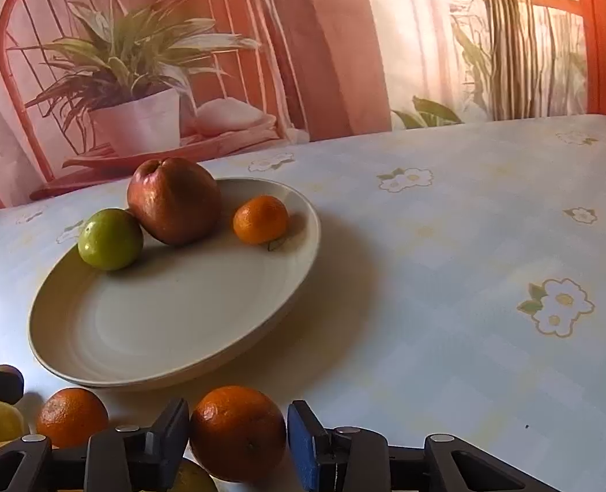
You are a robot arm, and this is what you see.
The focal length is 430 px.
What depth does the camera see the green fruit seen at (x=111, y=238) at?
About 11.1 inches.
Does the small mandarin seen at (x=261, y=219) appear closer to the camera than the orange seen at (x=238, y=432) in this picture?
Nope.
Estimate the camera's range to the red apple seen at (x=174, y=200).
About 11.2 inches.
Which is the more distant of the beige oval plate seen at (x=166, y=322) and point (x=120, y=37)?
Point (x=120, y=37).
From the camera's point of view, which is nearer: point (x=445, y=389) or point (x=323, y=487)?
Point (x=323, y=487).
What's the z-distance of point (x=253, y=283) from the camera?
About 10.2 inches.
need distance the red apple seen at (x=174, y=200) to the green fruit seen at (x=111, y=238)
About 2.1 inches.
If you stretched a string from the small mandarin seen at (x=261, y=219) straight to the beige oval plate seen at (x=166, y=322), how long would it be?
About 3.4 inches.
